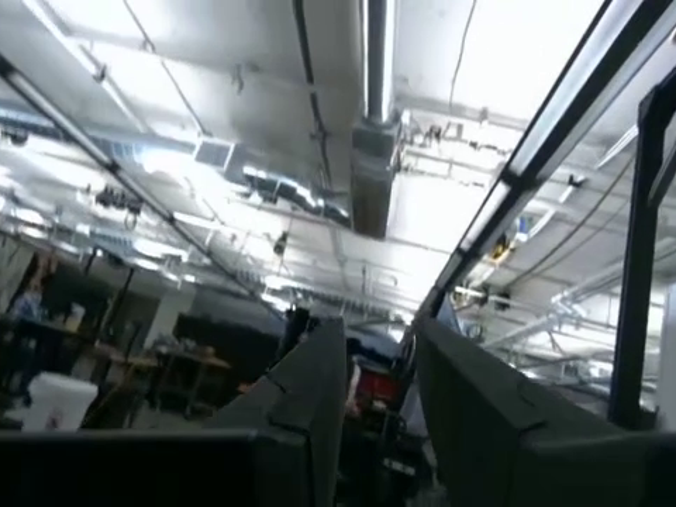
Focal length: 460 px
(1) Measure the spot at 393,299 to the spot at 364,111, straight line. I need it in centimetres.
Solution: approx. 292.8cm
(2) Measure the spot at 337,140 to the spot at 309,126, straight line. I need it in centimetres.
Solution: approx. 21.1cm
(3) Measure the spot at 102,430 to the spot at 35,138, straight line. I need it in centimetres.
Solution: approx. 289.6cm
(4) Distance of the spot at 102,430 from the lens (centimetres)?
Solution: approx. 435.6cm
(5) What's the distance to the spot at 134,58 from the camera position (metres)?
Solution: approx. 2.906m
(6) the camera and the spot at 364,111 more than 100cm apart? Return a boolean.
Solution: true
